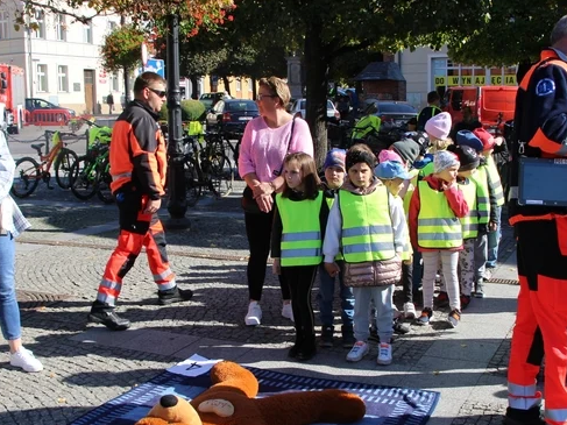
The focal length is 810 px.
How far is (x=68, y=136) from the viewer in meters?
16.1

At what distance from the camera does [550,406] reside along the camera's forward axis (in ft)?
12.4

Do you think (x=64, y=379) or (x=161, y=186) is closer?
(x=64, y=379)

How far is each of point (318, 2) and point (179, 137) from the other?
256 cm

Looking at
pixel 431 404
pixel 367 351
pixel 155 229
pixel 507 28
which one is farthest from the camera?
pixel 507 28

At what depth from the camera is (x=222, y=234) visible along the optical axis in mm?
10599

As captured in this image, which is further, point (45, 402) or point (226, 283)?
point (226, 283)

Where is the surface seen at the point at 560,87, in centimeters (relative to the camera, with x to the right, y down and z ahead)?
(125, -56, 371)

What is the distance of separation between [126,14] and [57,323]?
2957mm

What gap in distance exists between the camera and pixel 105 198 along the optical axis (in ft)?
44.1

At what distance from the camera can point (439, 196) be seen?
19.8 feet

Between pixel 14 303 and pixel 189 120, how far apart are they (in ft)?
42.0

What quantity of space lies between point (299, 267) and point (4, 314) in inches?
76.3

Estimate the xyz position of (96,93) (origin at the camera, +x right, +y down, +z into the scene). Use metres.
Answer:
(-14.14, -8.93, 61.33)

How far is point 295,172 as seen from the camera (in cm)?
547

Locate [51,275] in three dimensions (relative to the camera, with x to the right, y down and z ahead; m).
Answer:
(-2.36, 0.64, 8.18)

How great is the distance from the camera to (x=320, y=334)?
5.90m

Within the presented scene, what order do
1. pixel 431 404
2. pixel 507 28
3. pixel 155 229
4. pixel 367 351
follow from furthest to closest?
pixel 507 28, pixel 155 229, pixel 367 351, pixel 431 404

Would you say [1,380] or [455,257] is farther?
[455,257]

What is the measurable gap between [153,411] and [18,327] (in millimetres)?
1880

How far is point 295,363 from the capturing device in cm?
537

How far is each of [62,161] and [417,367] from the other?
1081 centimetres

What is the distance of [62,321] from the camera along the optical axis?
643cm
